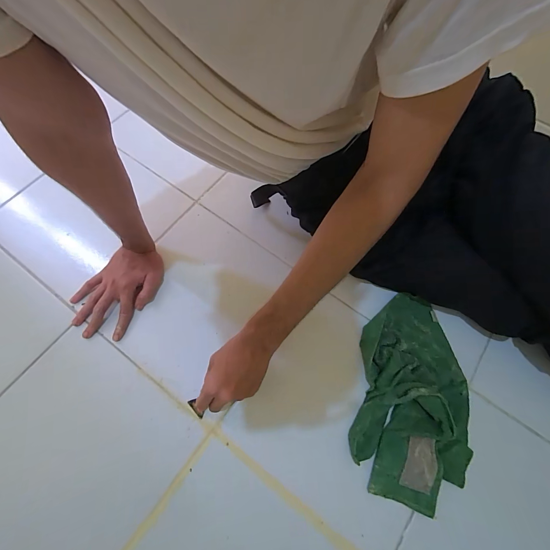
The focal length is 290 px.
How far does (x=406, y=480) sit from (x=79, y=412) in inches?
21.89

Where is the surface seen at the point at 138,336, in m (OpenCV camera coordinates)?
(-0.230, 0.103, 0.483)

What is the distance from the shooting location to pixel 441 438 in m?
0.412

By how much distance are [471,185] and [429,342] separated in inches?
10.17

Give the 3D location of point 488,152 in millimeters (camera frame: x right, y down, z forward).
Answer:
(270, -154, 363)

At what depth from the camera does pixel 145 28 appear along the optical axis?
16.9 cm

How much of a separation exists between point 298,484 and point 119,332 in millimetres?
363

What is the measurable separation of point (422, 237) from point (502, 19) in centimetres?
29.3

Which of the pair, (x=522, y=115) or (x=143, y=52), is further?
(x=522, y=115)

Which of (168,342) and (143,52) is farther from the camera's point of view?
(168,342)

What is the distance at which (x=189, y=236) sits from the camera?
1.866ft

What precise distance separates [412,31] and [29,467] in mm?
707

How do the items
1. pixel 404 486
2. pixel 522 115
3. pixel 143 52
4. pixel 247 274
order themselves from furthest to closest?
1. pixel 247 274
2. pixel 404 486
3. pixel 522 115
4. pixel 143 52

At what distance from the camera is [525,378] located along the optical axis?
1.589 feet

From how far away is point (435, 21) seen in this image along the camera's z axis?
18.2cm

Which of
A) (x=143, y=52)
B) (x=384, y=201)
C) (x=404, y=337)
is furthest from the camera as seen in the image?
(x=404, y=337)

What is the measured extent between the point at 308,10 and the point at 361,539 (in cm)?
57.8

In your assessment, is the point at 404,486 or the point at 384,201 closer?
the point at 384,201

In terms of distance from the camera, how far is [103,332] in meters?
0.482

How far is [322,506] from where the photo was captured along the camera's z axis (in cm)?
40.7

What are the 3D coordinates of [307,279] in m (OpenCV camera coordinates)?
(0.040, 0.005, 0.348)

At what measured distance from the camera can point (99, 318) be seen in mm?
480

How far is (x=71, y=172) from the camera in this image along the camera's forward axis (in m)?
0.299
